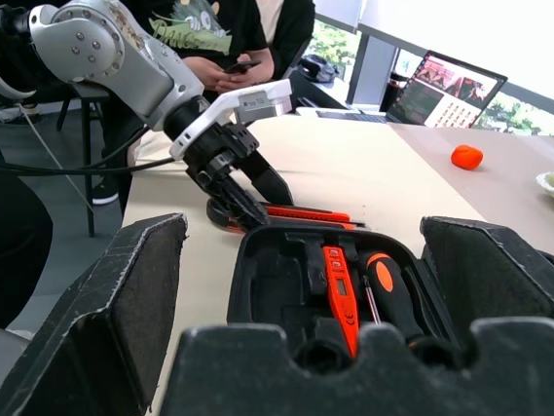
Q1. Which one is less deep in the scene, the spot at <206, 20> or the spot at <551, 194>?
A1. the spot at <551, 194>

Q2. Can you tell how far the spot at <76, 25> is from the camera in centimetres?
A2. approx. 27 centimeters

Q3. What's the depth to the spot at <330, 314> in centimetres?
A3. approx. 27 centimeters

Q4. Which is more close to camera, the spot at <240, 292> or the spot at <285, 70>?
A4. the spot at <240, 292>

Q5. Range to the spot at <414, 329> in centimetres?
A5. approx. 25 centimeters

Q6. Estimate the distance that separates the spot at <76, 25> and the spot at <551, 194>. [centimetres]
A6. approx. 53 centimeters

